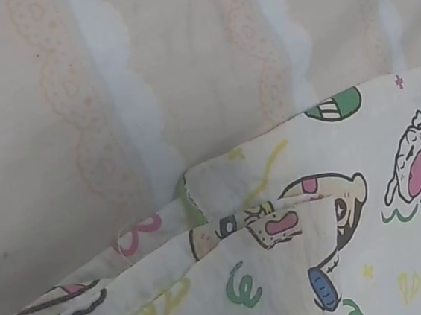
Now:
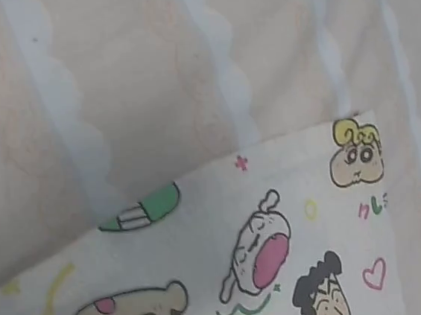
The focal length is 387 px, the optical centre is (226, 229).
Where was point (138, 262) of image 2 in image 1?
[333, 150]
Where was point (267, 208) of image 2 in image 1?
[417, 124]
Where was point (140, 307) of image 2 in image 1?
[335, 191]
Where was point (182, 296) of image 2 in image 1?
[363, 189]
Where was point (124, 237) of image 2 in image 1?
[324, 125]
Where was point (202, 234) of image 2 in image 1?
[373, 138]
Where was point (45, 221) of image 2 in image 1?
[263, 99]
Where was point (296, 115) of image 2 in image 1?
out of view
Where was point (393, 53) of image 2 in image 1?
out of view
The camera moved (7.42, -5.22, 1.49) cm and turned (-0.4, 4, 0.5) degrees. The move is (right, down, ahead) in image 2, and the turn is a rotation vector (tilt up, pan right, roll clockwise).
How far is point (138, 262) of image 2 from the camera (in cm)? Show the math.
Match in image 1: (333, 150)
Lens distortion: small
Without the rotation = (333, 150) rotated by (0.4, -4, -0.5) degrees = (304, 148)
Disparity in x = 304 - 138 = 166 px
Pixels from centre = 304 - 226 = 78 px
Depth = (focal length * move right - pixels from centre * move ahead) / disparity = (387 * 7.42 - 78 * 1.49) / 166 = (2871.54 - 116.22) / 166 = 2755.32 / 166 = 16.6 cm
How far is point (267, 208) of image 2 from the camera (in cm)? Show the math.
Match in image 1: (417, 124)
Lens distortion: too large to triangulate
Depth ≈ 20.3 cm
